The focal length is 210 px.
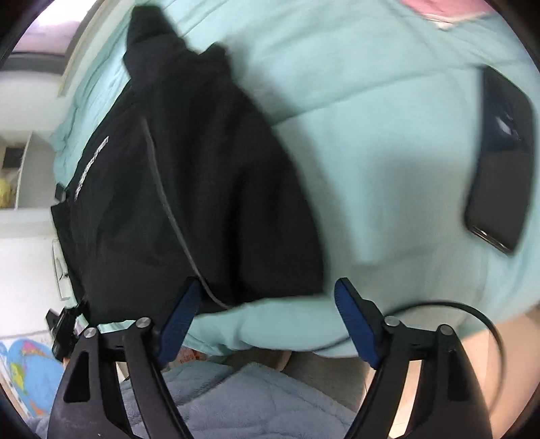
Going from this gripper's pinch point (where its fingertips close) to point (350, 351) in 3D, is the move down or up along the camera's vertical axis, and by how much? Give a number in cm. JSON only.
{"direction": "down", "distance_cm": 9.2}

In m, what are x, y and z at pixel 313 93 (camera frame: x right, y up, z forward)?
(0.037, 0.112, 0.146)

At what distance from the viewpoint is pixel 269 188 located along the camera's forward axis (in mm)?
150

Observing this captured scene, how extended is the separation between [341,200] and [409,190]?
0.175 ft

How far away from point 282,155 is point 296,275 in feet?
0.30

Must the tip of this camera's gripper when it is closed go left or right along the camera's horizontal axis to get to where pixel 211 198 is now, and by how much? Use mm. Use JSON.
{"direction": "left", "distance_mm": 41}

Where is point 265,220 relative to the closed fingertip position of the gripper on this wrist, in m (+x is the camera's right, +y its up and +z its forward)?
(-0.005, 0.041, 0.018)

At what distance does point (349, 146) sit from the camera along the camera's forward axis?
140 millimetres

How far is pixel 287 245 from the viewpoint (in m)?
0.15

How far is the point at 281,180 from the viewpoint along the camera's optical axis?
0.504 ft

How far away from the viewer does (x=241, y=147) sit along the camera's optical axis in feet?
0.48

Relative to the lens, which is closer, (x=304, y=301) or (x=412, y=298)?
(x=412, y=298)

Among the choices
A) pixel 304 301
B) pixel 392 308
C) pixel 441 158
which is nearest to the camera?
pixel 441 158

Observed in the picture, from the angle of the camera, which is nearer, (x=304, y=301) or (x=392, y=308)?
(x=392, y=308)

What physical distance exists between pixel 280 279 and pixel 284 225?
0.128 feet

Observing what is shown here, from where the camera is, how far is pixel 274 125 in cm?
16.5

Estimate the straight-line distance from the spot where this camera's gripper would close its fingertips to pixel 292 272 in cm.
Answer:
2.3

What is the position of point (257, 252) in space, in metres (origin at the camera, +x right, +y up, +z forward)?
(-0.009, -0.018, 0.146)

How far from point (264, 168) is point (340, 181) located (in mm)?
57

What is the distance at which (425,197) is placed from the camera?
11.8cm

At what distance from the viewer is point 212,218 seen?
13.7 cm

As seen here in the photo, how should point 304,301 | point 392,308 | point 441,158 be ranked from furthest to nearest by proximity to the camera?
point 304,301 → point 392,308 → point 441,158

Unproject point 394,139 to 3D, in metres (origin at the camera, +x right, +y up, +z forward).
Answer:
(0.091, 0.064, 0.123)

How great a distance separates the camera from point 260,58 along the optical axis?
0.16 meters

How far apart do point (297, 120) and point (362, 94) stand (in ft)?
0.20

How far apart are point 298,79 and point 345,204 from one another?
0.12 m
